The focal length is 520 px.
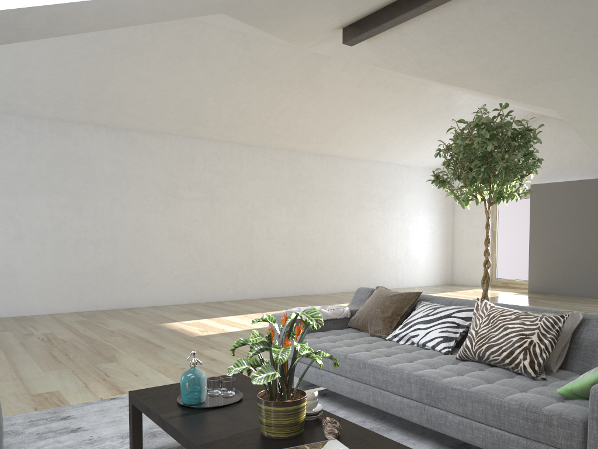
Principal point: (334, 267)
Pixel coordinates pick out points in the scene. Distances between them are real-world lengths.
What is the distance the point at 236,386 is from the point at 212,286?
21.5 ft

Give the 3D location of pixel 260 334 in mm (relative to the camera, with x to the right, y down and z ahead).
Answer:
(-275, 247, 1923)

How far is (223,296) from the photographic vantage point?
9090 mm

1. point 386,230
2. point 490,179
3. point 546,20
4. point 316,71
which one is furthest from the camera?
point 386,230

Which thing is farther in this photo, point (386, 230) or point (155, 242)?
point (386, 230)

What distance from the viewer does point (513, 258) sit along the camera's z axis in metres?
11.7

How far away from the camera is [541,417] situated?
81.1 inches

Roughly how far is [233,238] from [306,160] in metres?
2.17

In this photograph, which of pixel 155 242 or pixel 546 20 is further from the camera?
pixel 155 242

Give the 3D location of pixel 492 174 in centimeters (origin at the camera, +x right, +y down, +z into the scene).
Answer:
(117, -69, 384)

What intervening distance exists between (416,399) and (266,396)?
91cm

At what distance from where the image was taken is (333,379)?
316 centimetres

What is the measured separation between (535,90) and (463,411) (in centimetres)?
535

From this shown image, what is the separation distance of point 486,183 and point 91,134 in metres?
6.37

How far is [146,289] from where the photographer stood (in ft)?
27.1

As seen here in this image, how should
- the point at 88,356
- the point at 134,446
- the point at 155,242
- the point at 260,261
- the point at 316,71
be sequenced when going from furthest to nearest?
the point at 260,261, the point at 155,242, the point at 316,71, the point at 88,356, the point at 134,446

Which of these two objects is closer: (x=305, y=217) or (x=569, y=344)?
(x=569, y=344)

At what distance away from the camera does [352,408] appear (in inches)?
129

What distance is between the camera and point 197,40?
6.50 meters

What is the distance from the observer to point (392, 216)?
452 inches

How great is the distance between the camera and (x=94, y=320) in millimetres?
6851

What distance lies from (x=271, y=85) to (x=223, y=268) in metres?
3.21

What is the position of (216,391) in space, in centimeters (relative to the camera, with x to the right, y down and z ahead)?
(-56, 59, 248)
